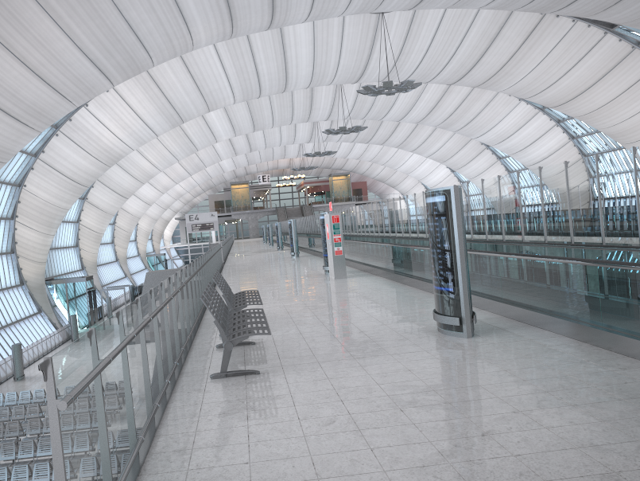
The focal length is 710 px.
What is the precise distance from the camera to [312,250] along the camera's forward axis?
3690 centimetres

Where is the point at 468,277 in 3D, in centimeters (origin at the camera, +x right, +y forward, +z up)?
(185, 884, -46)

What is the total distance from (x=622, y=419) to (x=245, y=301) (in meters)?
6.75

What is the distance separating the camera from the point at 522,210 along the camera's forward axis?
43.6 ft

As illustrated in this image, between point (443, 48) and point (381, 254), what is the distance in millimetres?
32168

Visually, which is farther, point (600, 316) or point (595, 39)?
point (595, 39)

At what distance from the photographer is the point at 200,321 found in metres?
12.6

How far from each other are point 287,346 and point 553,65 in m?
45.1

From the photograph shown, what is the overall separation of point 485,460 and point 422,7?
3475cm

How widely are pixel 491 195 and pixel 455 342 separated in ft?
22.5

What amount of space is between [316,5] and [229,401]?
1131 inches

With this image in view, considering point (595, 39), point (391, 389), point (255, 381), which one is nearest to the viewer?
point (391, 389)

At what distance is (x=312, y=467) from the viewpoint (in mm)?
4595

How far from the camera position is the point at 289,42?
147 ft

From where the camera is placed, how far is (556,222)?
1197cm

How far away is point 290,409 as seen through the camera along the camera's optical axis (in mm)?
6079

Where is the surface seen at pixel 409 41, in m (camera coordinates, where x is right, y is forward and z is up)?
(5.89, 46.63, 13.19)

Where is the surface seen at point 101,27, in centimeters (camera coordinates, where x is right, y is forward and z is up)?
(-876, 2779, 852)

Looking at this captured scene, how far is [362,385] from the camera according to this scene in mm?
6764

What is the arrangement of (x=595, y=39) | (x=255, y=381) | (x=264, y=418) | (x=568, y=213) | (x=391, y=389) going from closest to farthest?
1. (x=264, y=418)
2. (x=391, y=389)
3. (x=255, y=381)
4. (x=568, y=213)
5. (x=595, y=39)

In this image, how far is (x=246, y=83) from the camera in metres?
47.9

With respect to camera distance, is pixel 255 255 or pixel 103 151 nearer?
pixel 255 255

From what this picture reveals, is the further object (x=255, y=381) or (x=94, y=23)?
(x=94, y=23)
